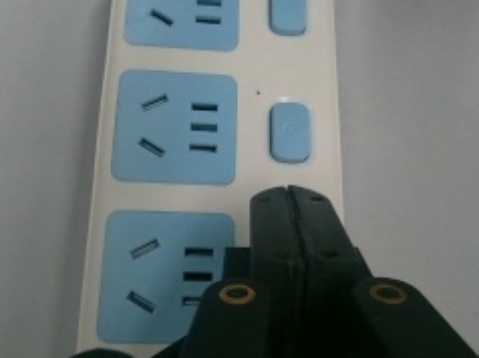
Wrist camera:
| the blue switch at 288,115 depth estimate | 12.9 centimeters |
| the blue switch at 288,115 breadth | 1.1 centimeters |
